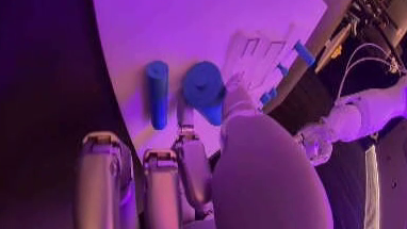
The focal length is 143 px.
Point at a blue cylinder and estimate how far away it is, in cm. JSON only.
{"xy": [157, 93], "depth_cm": 8.9}
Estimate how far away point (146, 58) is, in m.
0.081
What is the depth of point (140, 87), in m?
0.093
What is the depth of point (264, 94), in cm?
30.9
